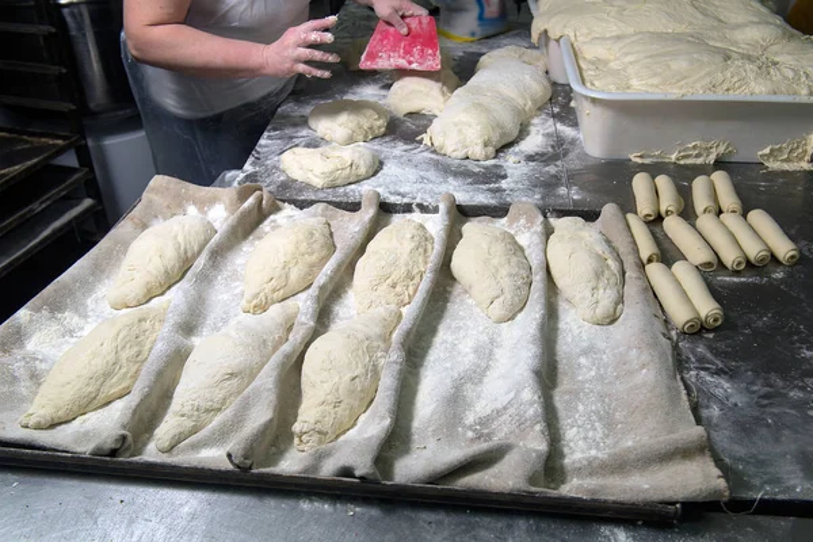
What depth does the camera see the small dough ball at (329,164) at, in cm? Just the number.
148.3
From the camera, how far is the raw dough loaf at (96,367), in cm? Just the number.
113.5
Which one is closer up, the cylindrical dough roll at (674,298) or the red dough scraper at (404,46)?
cylindrical dough roll
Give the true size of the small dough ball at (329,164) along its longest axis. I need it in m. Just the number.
0.152
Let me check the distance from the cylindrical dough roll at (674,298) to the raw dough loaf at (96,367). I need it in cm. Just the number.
72.9
